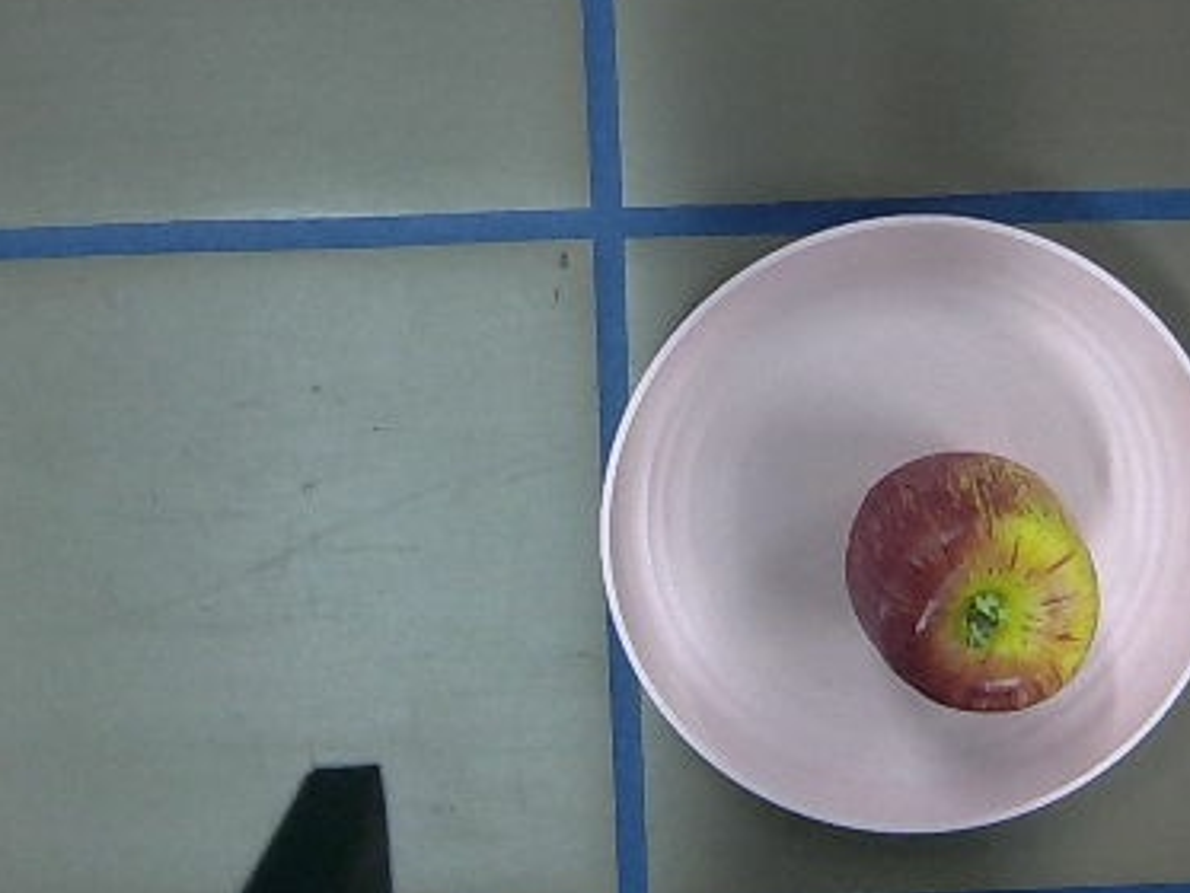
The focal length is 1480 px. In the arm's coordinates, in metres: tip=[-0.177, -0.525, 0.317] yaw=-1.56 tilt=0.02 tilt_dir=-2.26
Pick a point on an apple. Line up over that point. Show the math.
Apple: pixel (974, 585)
Spot straight below the gripper: (737, 331)
Error right in the picture ≈ 0.064 m
Error up in the picture ≈ -0.063 m
Picture right, in the arm's axes = (cos(yaw), sin(yaw)) = (cos(-1.56), sin(-1.56)) = (0.011, -1.000)
Picture up, in the arm's axes = (-sin(yaw), cos(yaw)) = (1.000, 0.011)
Move = error right × picture right + error up × picture up = 0.064 × (0.011, -1.000) + (-0.063) × (1.000, 0.011) = (-0.062, -0.065) m
Goal = tip + move = (-0.177, -0.525) + (-0.062, -0.065) = (-0.239, -0.590) m
Length of the move = √((-0.062)² + (-0.065)²) = 0.090 m
Lined up to begin with (within 0.02 m)? 0.090 ≥ 0.02, so no
